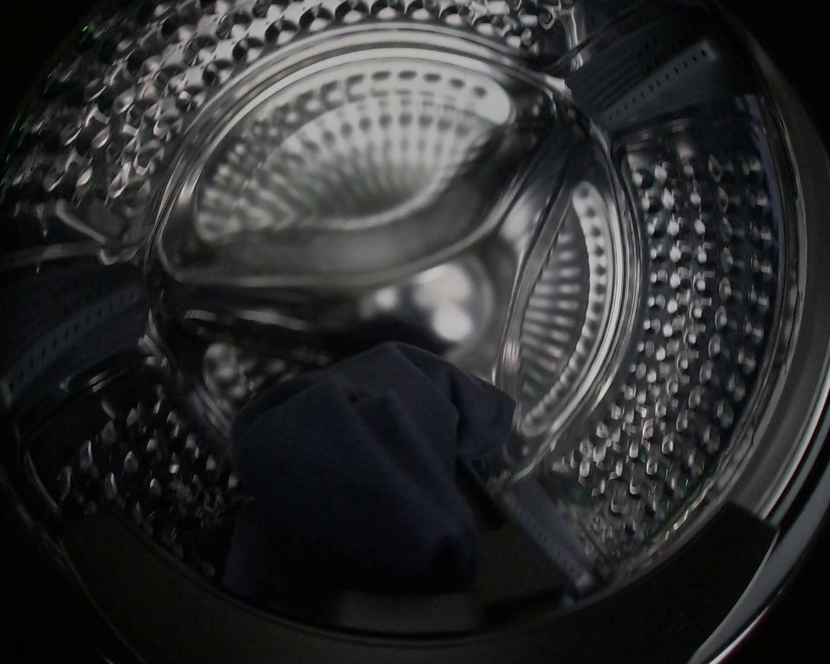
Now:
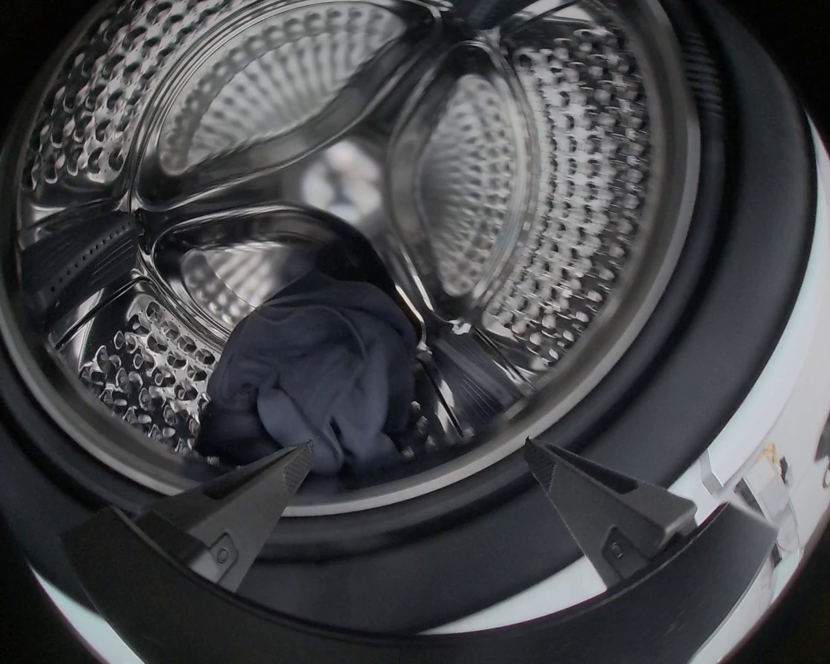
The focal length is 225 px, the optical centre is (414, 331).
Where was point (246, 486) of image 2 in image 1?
on the gripper
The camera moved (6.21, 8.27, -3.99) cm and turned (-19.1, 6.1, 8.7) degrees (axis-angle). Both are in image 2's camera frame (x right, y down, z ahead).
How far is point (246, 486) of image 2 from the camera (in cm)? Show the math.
Match in image 1: it moves with the camera, so can't triangulate
Depth by eye ≈ 5.1 cm
